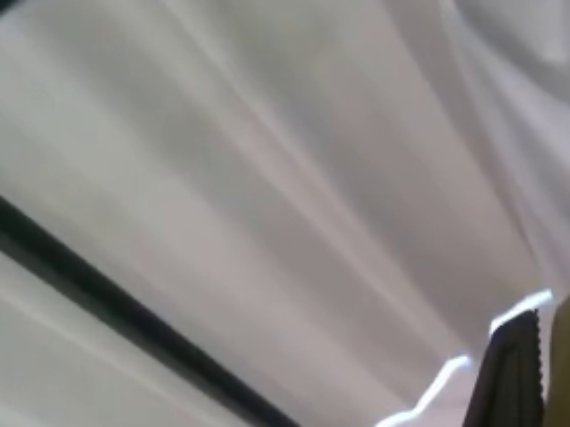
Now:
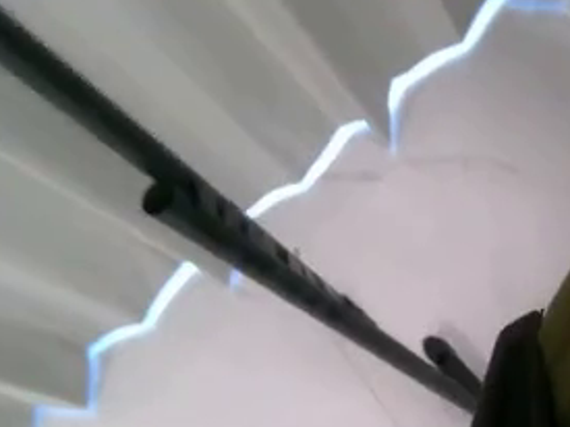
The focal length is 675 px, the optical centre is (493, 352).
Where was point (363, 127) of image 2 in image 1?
[465, 361]
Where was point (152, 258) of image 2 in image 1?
out of view
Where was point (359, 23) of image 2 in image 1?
[466, 281]
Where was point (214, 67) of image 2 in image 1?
[348, 323]
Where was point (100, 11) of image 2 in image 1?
[267, 290]
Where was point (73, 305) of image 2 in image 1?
out of view
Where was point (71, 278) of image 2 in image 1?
out of view
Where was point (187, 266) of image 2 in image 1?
out of view
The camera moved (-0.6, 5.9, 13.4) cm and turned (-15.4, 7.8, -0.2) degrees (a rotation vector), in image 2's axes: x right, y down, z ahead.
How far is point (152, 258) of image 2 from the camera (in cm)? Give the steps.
Match in image 1: out of view, so can't triangulate
Depth ≈ 125.0 cm
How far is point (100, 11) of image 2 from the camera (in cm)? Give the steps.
Match in image 1: (267, 290)
Lens distortion: too large to triangulate
Depth ≈ 91.6 cm
